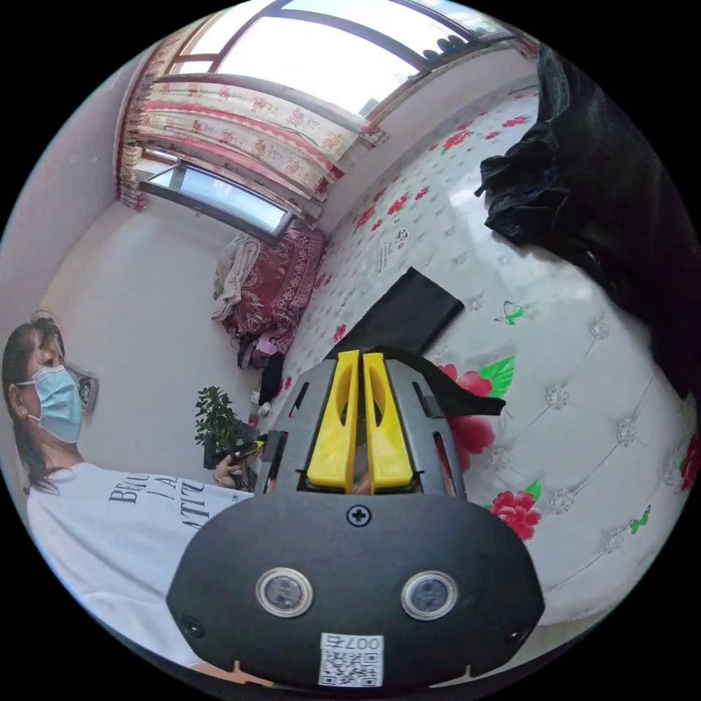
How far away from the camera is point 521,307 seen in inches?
10.09

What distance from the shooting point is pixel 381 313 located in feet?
1.853

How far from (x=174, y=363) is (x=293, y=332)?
0.942 m

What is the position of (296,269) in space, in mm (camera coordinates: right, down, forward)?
(-420, -674, 1392)

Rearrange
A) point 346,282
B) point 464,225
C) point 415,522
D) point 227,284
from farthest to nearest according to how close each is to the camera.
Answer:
1. point 227,284
2. point 346,282
3. point 464,225
4. point 415,522

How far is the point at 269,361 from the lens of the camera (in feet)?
4.312

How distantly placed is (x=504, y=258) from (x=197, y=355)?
5.779 feet

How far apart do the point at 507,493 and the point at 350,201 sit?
1823mm

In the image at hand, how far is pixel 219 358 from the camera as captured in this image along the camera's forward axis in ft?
4.526

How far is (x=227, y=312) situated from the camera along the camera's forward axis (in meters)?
1.314

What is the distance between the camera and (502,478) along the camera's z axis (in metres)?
0.198

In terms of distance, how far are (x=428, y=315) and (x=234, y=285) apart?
48.95 inches

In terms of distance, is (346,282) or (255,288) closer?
(346,282)

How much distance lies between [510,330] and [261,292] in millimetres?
1367

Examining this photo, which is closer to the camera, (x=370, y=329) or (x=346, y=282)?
(x=370, y=329)

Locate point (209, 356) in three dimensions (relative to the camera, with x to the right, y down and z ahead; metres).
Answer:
(-1.086, -0.028, 1.335)

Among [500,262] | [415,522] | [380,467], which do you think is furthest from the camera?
[500,262]

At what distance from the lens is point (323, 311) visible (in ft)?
3.358

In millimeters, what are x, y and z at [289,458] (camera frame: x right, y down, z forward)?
(-22, 35, 66)

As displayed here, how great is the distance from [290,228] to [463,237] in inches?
60.08

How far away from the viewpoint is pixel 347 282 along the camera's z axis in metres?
0.900

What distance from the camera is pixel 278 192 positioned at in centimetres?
113.7
